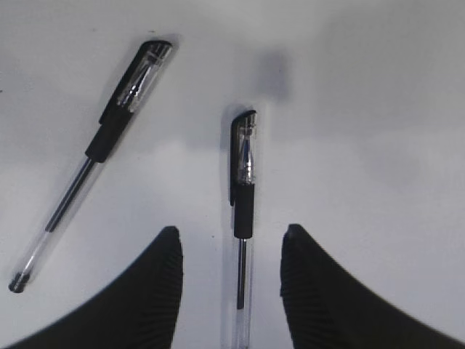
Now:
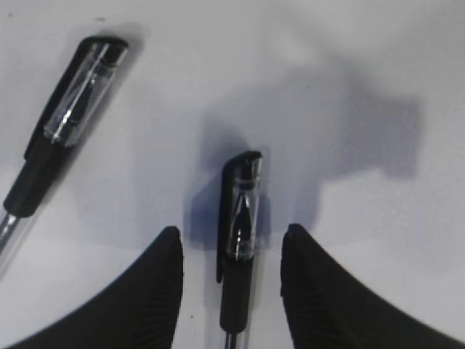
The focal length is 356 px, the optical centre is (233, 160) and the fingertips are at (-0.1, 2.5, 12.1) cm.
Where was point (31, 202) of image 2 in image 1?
[105, 151]
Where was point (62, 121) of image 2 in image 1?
[129, 92]
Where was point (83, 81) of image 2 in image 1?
[144, 67]
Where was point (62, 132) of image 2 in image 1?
[129, 100]
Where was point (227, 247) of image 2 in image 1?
[237, 176]
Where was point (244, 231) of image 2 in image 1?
[248, 163]
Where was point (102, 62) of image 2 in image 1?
[156, 55]
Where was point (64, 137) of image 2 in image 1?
[129, 104]
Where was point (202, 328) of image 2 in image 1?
[220, 245]
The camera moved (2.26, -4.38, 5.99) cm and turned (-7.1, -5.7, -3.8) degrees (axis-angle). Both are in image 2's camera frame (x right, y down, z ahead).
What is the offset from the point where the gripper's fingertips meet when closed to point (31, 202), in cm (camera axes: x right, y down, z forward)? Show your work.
Match in image 1: (105, 151)
Lens distortion: small
Without the rotation = (105, 151) rotated by (7.1, 5.7, 3.8) degrees = (145, 100)
Shift in x = 145 − 31 = 114 px
Pixels from centre = 145 − 233 = -88 px
Depth = (focal length × move right − pixels from centre × move ahead) / shift = (356 × 2.26 − (-88) × 5.99) / 114 = (804.56 − (-527.12)) / 114 = 1331.68 / 114 = 11.7 cm
Right of the camera = (x − centre x) × depth / focal length = (31 − 233) × 11.7 / 356 = -6.6 cm
Down from the camera = (y − centre y) × depth / focal length = (202 − 160) × 11.7 / 356 = 1.4 cm
From the fingertips = (right, down, depth) − fingertips = (-6.6, 1.4, 11.7) − (-0.1, 2.5, 12.1) = (-6.5, -1.1, -0.4) cm
Would closing now pinch that exact spot? no
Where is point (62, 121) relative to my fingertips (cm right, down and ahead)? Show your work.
Match in image 1: (129, 92)
Lens distortion: small
Without the rotation = (129, 92) rotated by (7.1, 5.7, 3.8) degrees = (170, 41)
Shift in x = 170 − 62 = 108 px
Pixels from centre = 170 − 233 = -63 px
Depth = (focal length × move right − pixels from centre × move ahead) / shift = (356 × 2.26 − (-63) × 5.99) / 108 = (804.56 − (-377.37)) / 108 = 1181.93 / 108 = 10.9 cm
Right of the camera = (x − centre x) × depth / focal length = (62 − 233) × 10.9 / 356 = -5.2 cm
Down from the camera = (y − centre y) × depth / focal length = (121 − 160) × 10.9 / 356 = -1.2 cm
From the fingertips = (right, down, depth) − fingertips = (-5.2, -1.2, 10.9) − (-0.1, 2.5, 12.1) = (-5.1, -3.7, -1.2) cm
Would closing now pinch that exact spot? no
